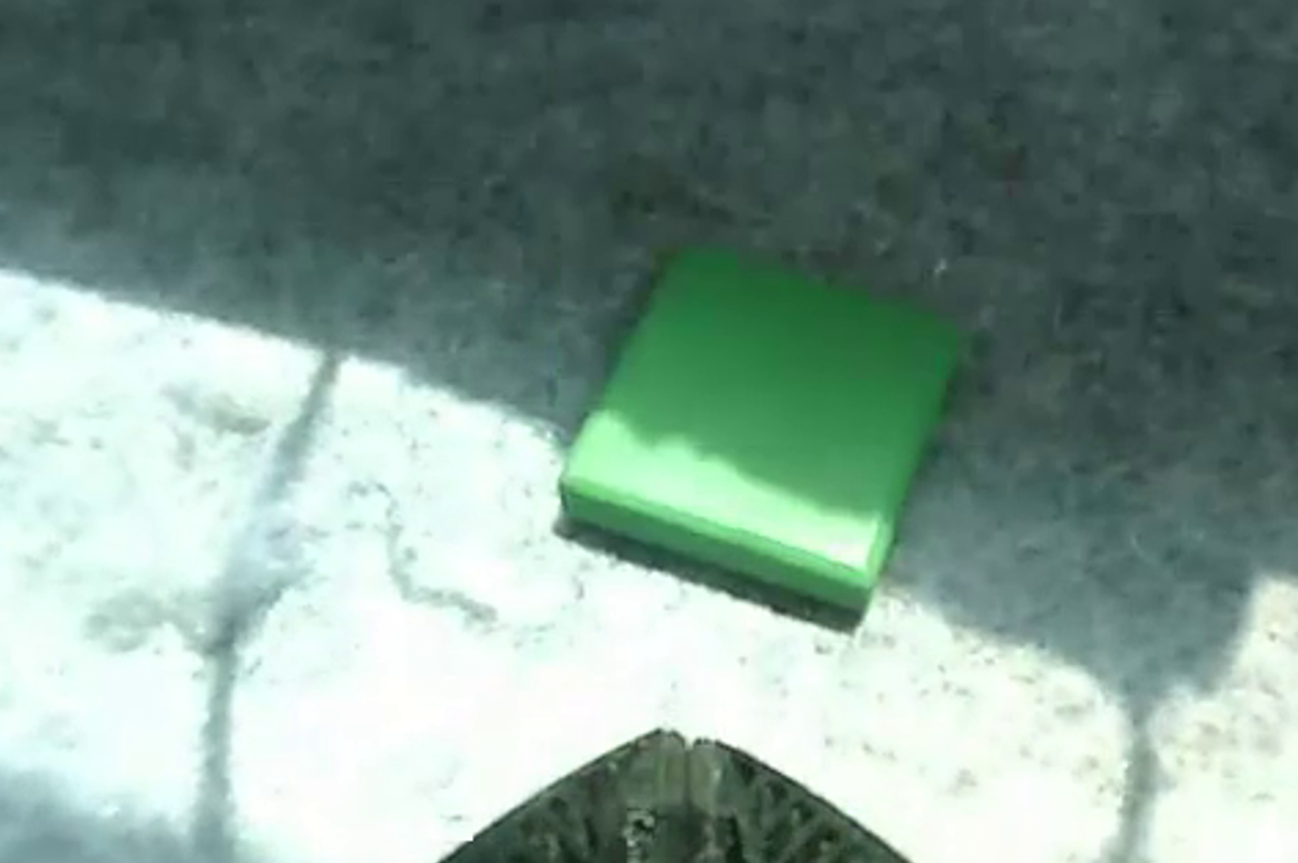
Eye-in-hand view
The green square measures 0.03 m across.
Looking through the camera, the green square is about 0.13 m away.
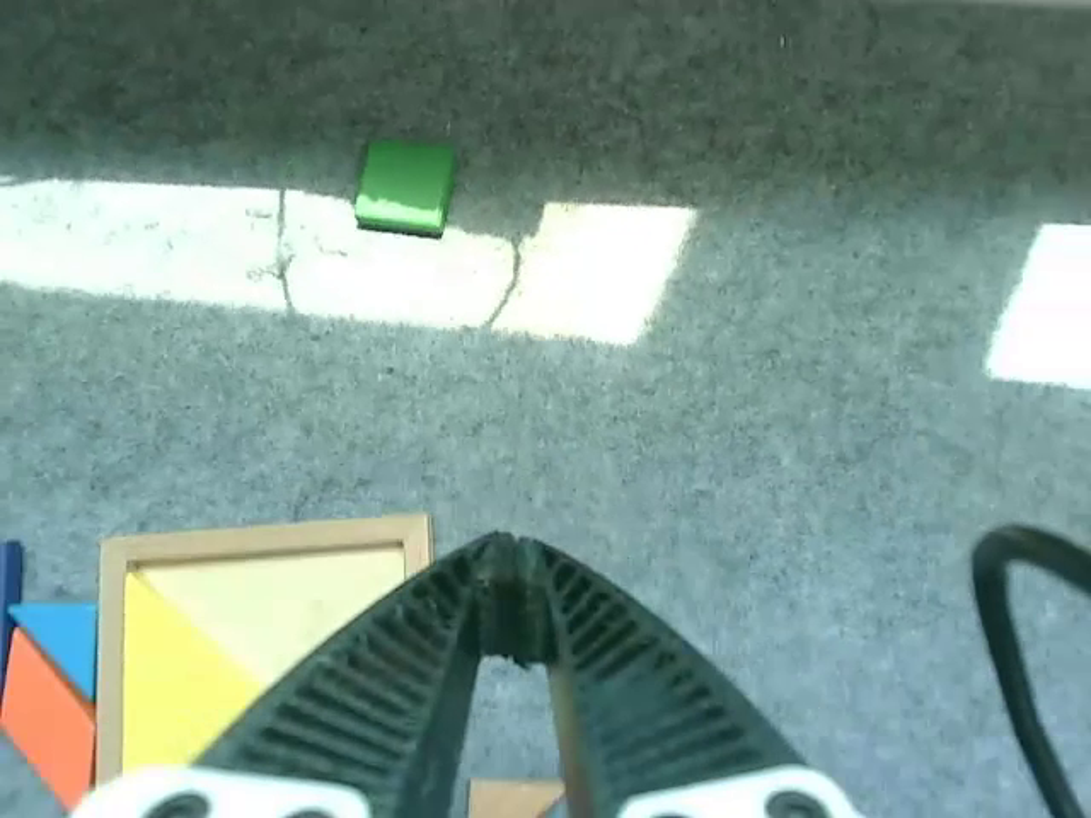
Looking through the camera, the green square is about 0.31 m away.
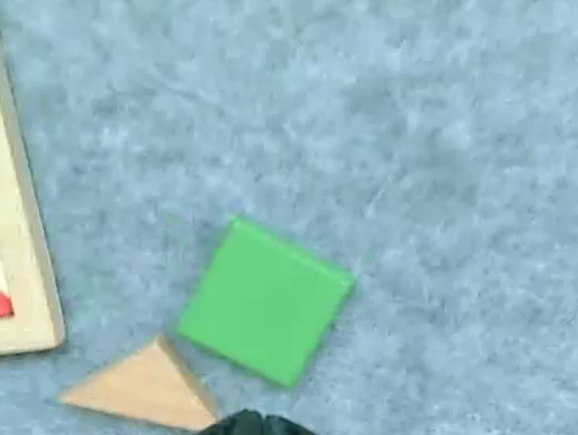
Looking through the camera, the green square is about 0.18 m away.
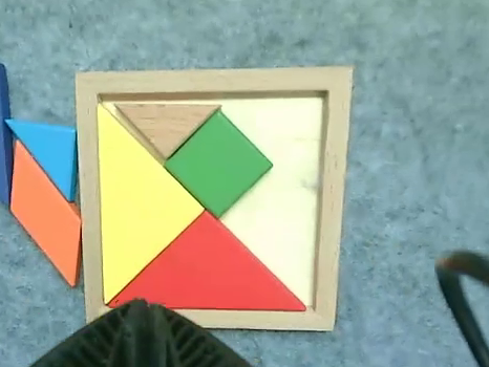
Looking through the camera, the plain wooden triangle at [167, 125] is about 0.21 m away.
